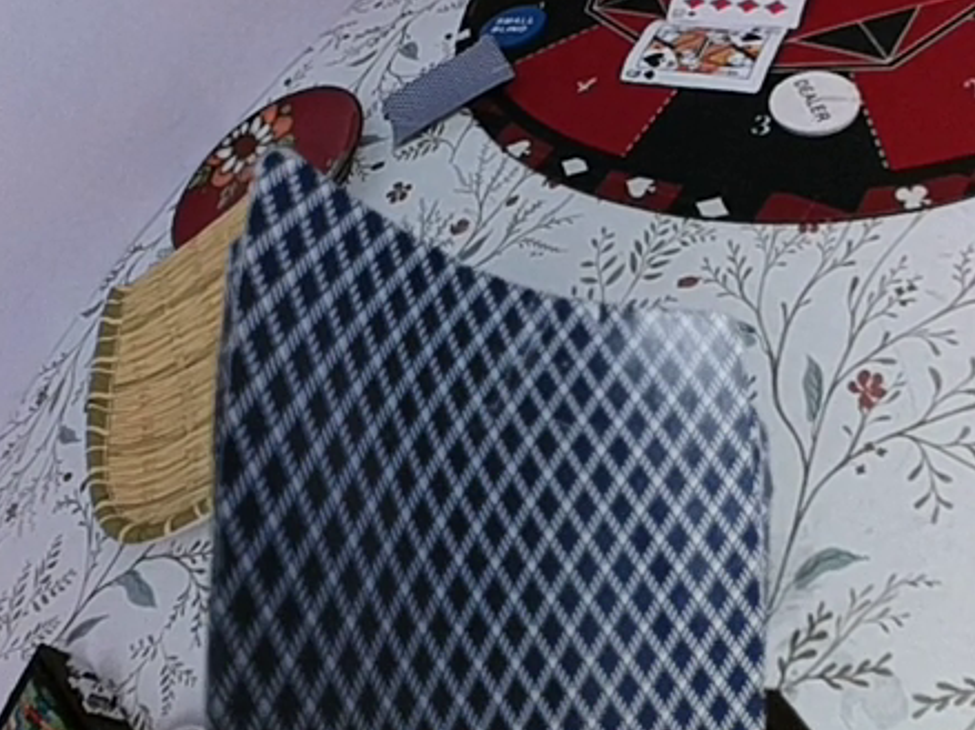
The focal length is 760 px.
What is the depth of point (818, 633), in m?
0.23
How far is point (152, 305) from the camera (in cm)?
41.8
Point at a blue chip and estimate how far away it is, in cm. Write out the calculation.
Position in the image: (518, 27)
Opposite edges: (490, 35), (544, 20)
Size in the image = √((544 - 490)² + (35 - 20)²) = 56 px
Physical size ≈ 3.7 cm
Depth = focal length · physical size / size in the image = 760 · 3.7 / 56 = 50.2 cm
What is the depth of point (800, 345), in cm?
29.6
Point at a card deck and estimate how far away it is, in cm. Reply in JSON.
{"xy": [676, 56], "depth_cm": 40.9}
